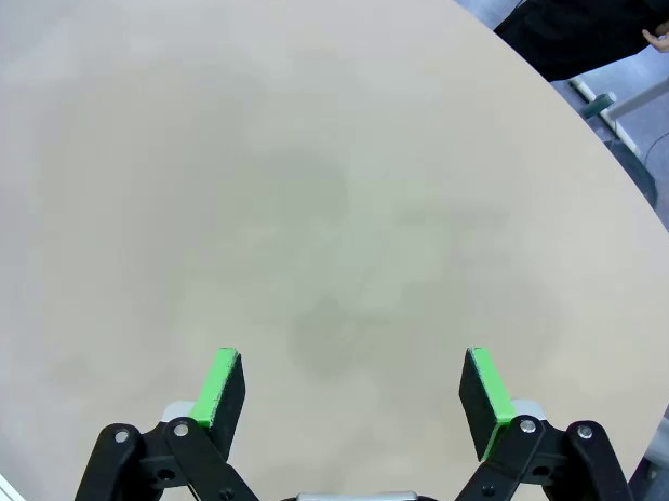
Operator: Depth check: is the spot at pixel x=591, y=15 in front of the spot at pixel x=611, y=421 from the camera's point of view? Write 1 for yes and 0 for no.
Robot: 0
Operator: Tell me how far into the scene the spot at pixel x=208, y=357 sits, measured from the camera.
Robot: 242 millimeters, roughly.
Operator: The spot at pixel x=248, y=432 is less than 400 millimeters from camera, true? Write 1 for yes and 0 for no.
Robot: 1
Operator: What depth would a depth sensor at the camera report for the spot at pixel x=400, y=344?
Robot: It's roughly 263 millimeters from the lens.
Operator: The spot at pixel x=57, y=481 is how far from the camera?
Robot: Somewhere near 206 millimeters.
Operator: Find the distance between the spot at pixel x=611, y=421 and the spot at pixel x=208, y=357.
Robot: Best guess: 368 millimeters.
